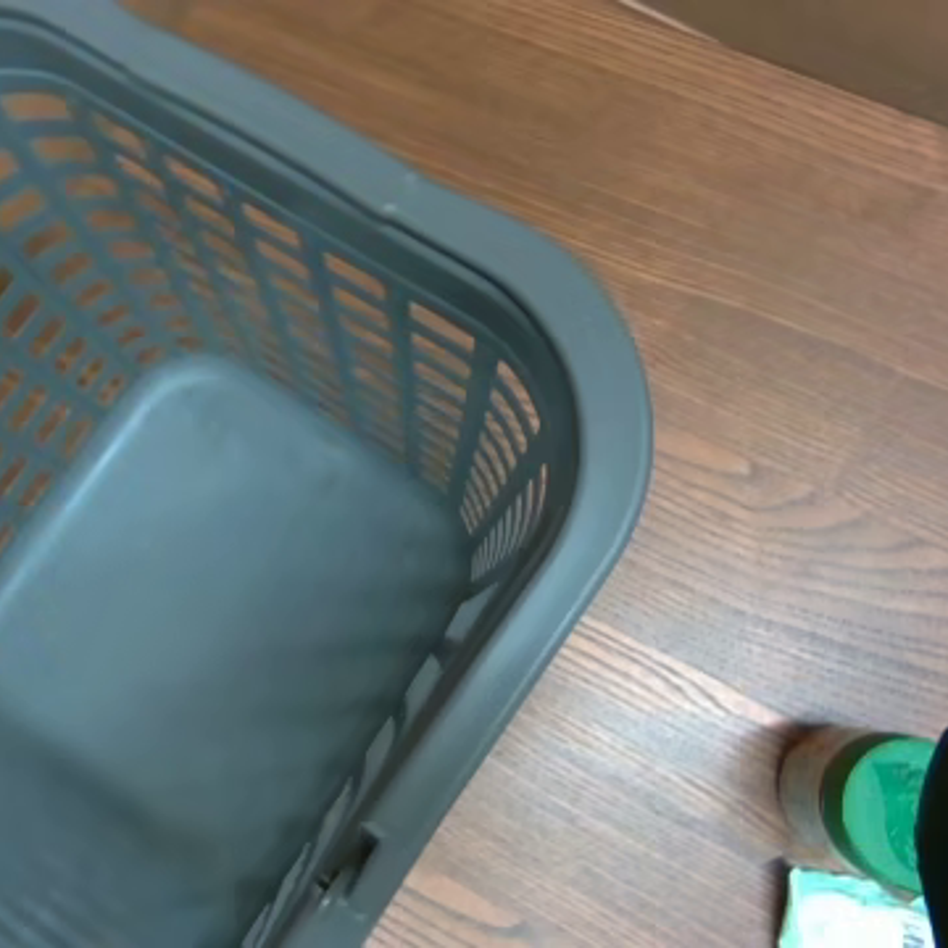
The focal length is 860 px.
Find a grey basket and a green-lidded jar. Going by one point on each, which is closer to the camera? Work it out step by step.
Grey basket: at (106, 422), depth ~ 50.3 cm
Green-lidded jar: at (851, 778), depth ~ 37.7 cm
Comparison: 37.7 < 50.3
Answer: green-lidded jar
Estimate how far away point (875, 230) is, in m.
0.524
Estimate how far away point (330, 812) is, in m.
0.443
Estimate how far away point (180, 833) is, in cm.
45.5
